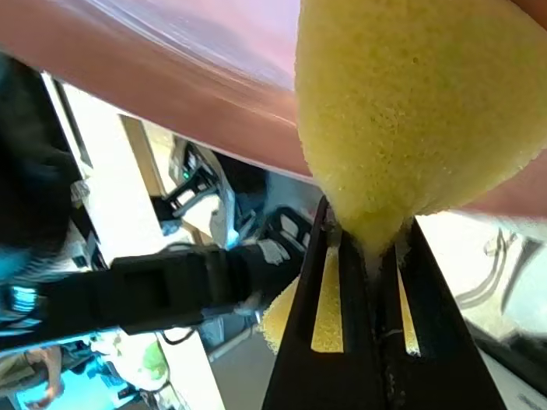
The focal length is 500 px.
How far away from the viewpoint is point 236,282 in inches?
22.18

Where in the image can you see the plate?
[126, 43]

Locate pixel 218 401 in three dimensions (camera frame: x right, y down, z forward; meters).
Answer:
(-0.162, 0.583, 1.485)

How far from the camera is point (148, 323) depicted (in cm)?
48.9

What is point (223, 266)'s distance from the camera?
55.3cm

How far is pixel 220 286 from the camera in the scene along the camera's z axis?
0.54 m

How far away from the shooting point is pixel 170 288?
0.51 metres

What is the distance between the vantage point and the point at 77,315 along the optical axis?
0.46m

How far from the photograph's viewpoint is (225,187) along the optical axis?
7.204 feet

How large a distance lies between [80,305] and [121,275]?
4.5cm

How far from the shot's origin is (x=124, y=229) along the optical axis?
141.0 centimetres

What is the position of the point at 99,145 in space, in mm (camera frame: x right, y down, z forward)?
(-408, -140, 1229)

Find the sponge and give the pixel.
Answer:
(422, 98)

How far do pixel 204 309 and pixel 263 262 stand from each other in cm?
9.7

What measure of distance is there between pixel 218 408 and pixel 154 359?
295 millimetres
